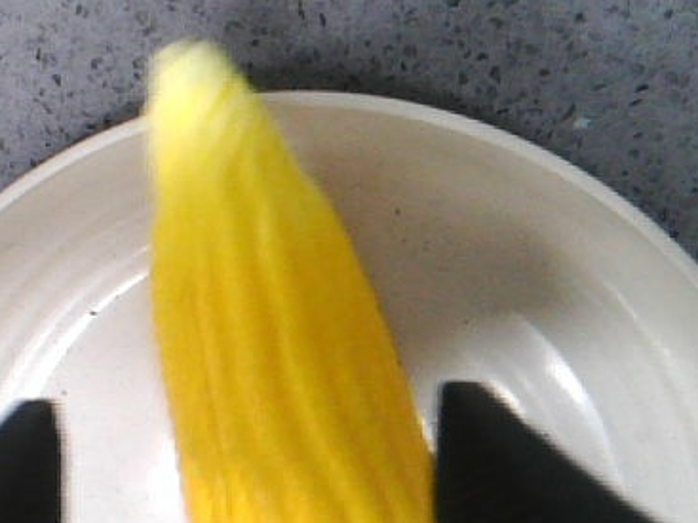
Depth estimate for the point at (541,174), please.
17.8 centimeters
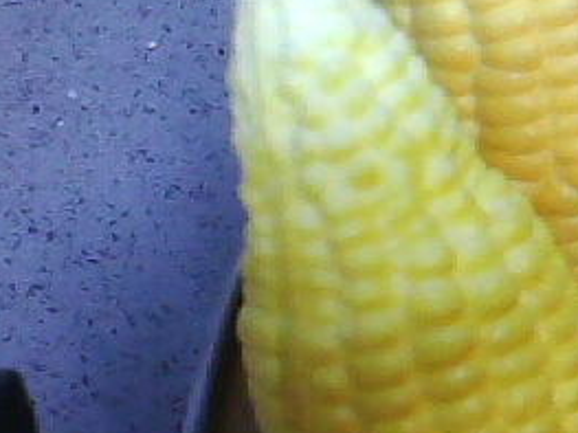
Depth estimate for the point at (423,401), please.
11.5 centimeters
